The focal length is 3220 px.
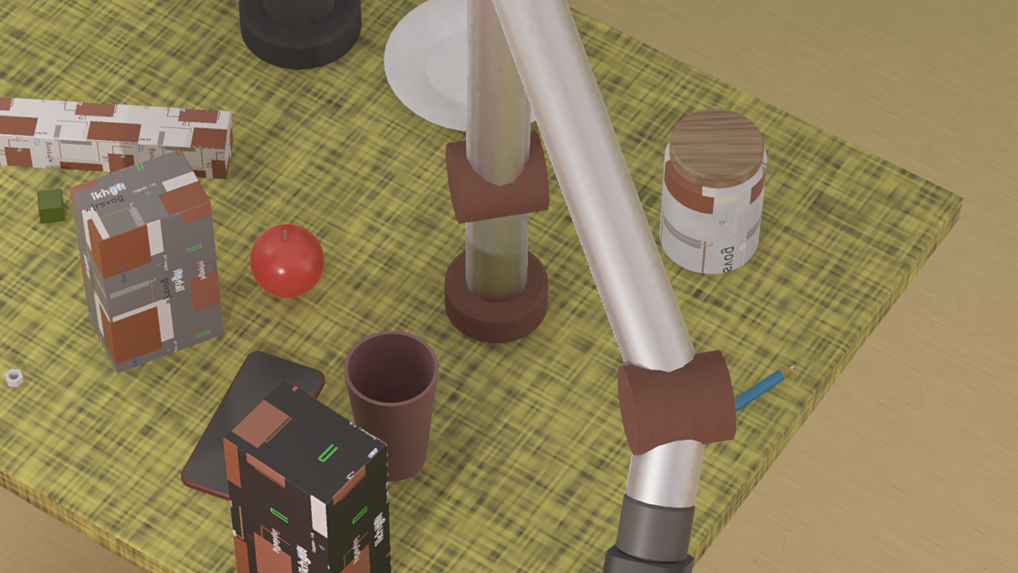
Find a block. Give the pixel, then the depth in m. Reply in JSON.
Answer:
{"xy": [51, 206], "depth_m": 2.707}

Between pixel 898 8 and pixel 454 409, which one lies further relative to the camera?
pixel 898 8

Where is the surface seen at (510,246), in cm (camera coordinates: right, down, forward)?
(0.1, -3.2, 257.5)

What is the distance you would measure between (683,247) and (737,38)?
42.22 inches

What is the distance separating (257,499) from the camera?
2.39 meters

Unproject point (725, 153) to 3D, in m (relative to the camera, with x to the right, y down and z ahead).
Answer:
(0.176, -0.108, 2.612)

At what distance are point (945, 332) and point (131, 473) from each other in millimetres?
1171

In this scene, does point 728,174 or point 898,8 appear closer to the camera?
point 728,174

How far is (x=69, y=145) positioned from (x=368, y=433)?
511 mm

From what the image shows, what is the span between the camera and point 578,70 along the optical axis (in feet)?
7.48

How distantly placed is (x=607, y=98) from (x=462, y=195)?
345mm

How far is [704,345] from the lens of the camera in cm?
264.6

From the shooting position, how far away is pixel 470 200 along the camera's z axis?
251.1 cm

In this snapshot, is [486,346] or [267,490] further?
[486,346]

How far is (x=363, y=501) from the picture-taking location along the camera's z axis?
2.38 m

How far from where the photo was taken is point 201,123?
2.74m

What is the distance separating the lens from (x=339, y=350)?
2.64 metres

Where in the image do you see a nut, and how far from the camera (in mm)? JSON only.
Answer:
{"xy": [14, 374], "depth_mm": 2617}

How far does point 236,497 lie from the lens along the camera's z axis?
7.915 feet
